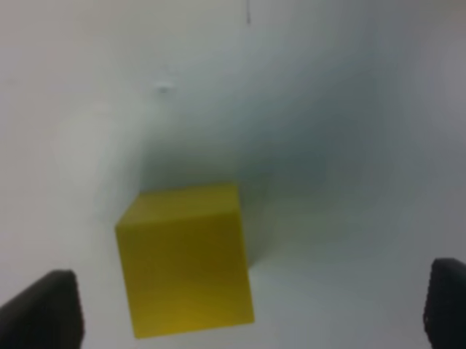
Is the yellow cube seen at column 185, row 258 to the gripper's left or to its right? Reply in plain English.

With respect to the fingers, the yellow cube seen at column 185, row 258 is located on the left.

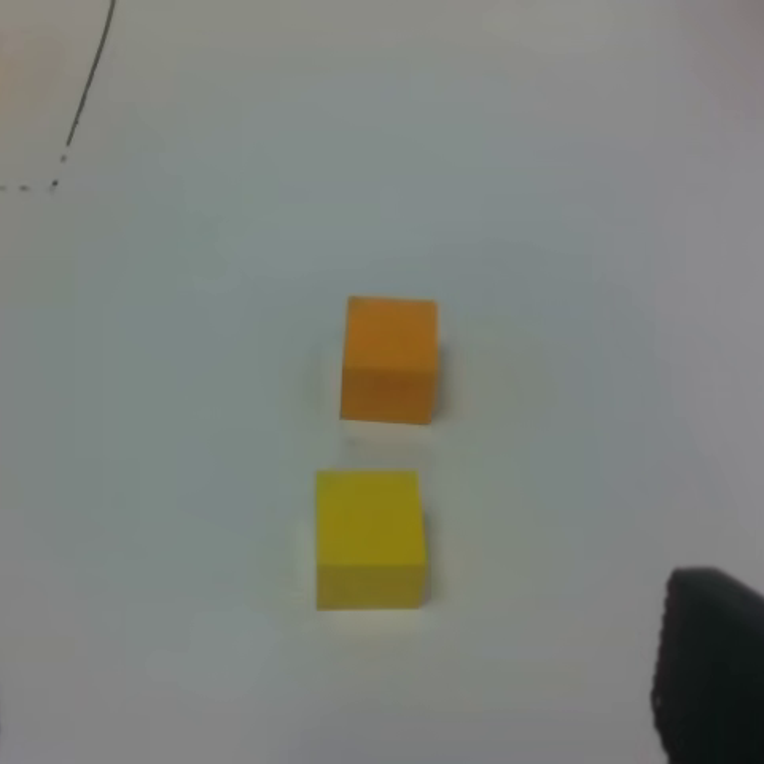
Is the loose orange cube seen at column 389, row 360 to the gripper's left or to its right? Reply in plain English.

With respect to the fingers, the loose orange cube seen at column 389, row 360 is located on the right.

